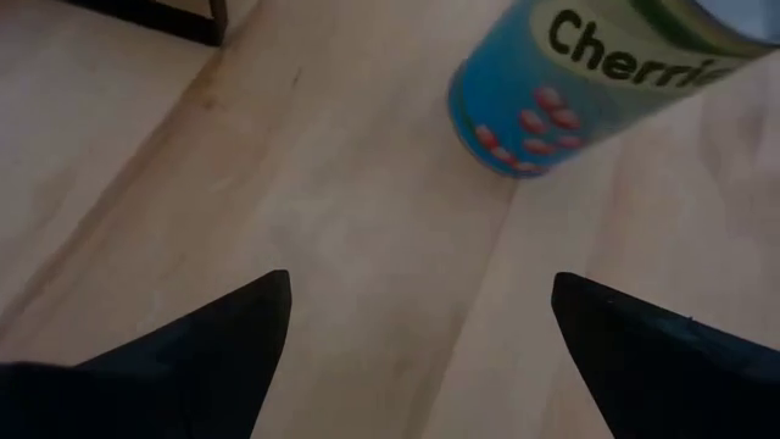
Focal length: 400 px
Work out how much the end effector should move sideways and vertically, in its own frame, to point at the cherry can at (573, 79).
4.4 cm right, then 5.6 cm up
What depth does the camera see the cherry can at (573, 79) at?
11.8 cm
